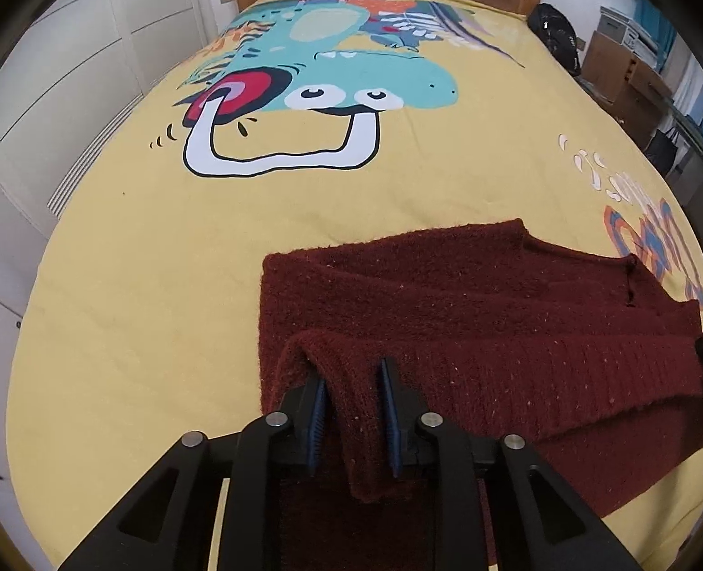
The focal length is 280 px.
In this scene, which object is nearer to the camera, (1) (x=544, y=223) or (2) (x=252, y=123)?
(1) (x=544, y=223)

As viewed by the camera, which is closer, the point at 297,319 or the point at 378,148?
the point at 297,319

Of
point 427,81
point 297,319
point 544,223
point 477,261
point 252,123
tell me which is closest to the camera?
point 297,319

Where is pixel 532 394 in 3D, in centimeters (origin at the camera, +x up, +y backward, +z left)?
(-5.7, -11.7, -9.6)

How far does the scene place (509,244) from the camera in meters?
0.181

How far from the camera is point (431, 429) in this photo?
0.070 metres

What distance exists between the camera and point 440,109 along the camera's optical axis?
305mm

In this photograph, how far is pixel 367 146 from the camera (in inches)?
10.20

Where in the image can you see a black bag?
(559,32)

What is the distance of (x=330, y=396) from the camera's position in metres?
0.097

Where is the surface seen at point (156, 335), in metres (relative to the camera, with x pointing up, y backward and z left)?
(-0.038, -0.177, 0.151)

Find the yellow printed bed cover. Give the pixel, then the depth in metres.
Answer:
(145, 259), 0.209 metres

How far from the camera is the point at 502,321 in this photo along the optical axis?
0.153 m

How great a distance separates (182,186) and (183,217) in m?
0.052

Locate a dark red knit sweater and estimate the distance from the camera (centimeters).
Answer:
(485, 304), 15.9 centimeters

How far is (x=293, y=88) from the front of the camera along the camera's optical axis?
33.6cm

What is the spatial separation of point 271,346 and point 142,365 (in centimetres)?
12.3

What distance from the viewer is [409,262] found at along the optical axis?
0.587ft

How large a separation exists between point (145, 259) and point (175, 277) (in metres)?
0.051

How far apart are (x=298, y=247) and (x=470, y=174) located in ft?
0.585
